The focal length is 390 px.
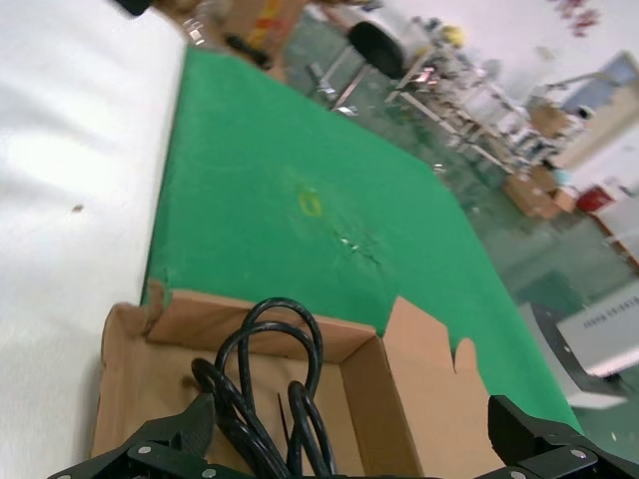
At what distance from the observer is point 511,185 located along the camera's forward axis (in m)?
4.75

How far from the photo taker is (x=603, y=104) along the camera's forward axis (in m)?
5.28

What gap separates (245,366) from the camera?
0.841 feet

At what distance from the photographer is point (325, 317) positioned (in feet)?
0.99

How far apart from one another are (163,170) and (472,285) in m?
0.49

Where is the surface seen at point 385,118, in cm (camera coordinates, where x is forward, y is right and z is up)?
(395.0, 64.9, 125.0)

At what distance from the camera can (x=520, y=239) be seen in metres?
3.91

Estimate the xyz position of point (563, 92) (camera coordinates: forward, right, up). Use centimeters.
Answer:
(516.7, 323.1, 199.9)

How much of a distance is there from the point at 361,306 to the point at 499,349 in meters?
0.26

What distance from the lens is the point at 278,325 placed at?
0.868 feet

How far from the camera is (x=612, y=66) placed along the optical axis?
495.9 cm

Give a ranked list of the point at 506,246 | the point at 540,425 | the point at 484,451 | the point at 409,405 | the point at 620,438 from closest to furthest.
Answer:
1. the point at 540,425
2. the point at 409,405
3. the point at 484,451
4. the point at 620,438
5. the point at 506,246

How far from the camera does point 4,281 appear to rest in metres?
0.24

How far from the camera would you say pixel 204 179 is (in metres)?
0.40

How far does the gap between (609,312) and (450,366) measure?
2004 millimetres

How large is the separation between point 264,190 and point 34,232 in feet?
0.76

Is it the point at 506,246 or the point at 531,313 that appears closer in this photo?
the point at 531,313

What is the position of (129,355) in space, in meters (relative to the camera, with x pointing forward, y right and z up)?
(0.240, -0.119, -0.070)

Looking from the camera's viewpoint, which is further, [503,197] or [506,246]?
[503,197]

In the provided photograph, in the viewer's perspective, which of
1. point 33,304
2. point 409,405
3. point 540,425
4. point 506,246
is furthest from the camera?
point 506,246

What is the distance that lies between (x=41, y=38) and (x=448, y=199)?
2.322 ft

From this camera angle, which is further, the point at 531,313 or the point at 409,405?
the point at 531,313

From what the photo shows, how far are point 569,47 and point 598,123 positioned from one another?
4.251 ft
